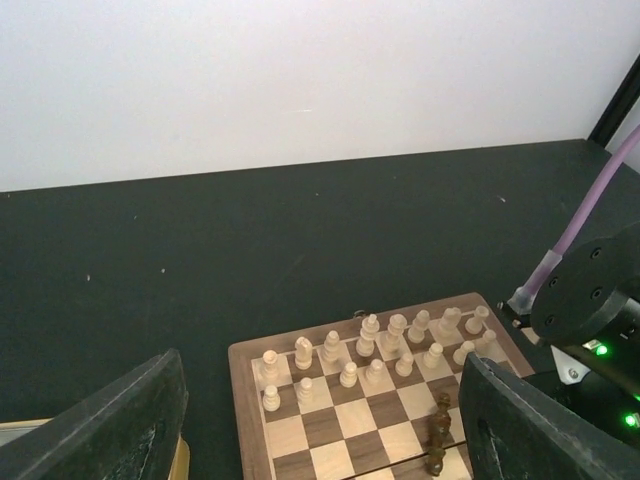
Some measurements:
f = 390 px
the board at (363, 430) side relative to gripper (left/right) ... right
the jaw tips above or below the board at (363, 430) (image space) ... above
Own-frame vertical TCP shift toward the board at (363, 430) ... down
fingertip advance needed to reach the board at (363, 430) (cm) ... 16.2
